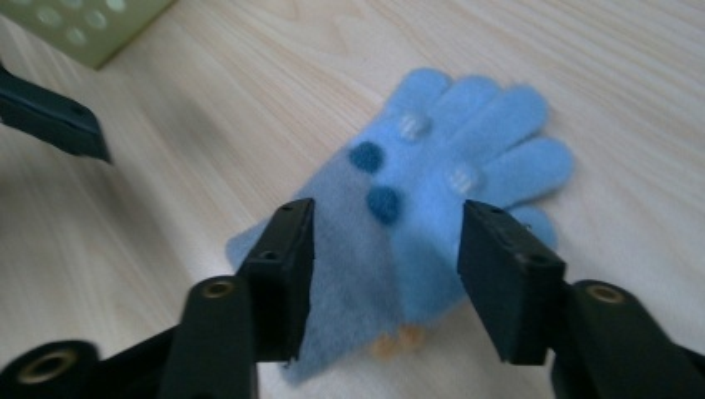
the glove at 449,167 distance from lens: 14 centimetres
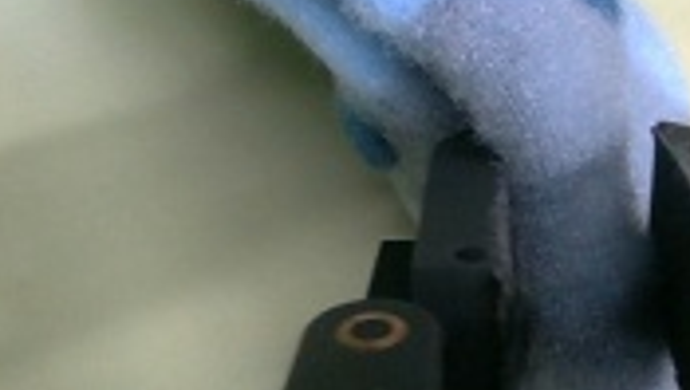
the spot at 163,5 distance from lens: 14 centimetres
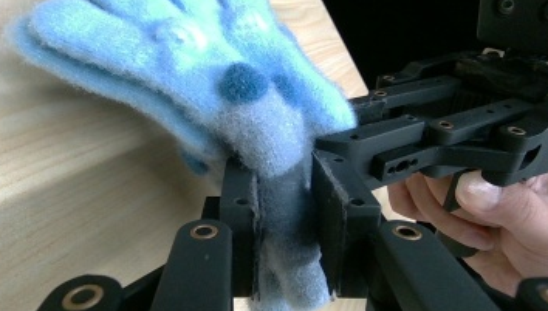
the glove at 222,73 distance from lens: 9 centimetres
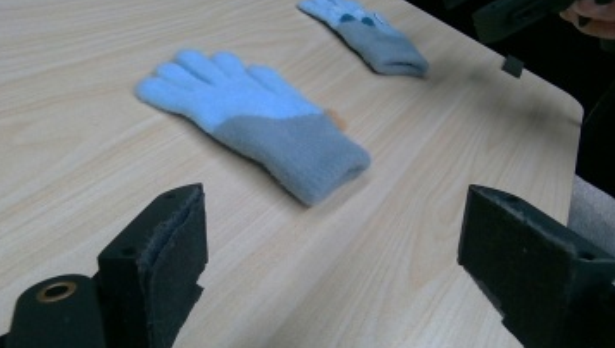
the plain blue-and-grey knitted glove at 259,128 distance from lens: 20 centimetres
